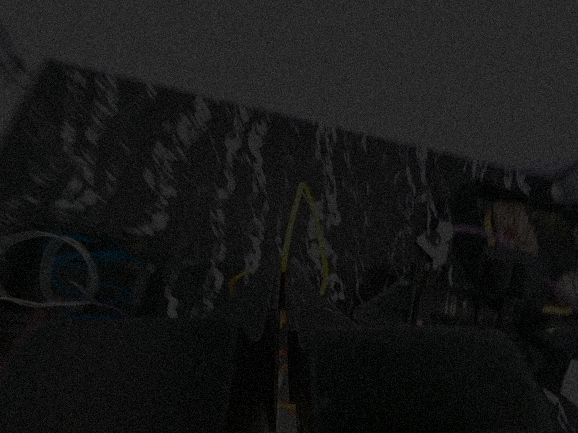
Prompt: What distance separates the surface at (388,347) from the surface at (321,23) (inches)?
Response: 21.8

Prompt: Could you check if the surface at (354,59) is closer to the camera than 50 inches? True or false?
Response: true

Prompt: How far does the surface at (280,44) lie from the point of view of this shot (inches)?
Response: 21.2

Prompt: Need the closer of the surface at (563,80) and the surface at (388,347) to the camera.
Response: surface at (388,347)

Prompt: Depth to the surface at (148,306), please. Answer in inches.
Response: 18.7

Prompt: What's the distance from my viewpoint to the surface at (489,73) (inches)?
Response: 22.4

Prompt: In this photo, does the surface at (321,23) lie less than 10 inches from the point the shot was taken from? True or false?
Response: false

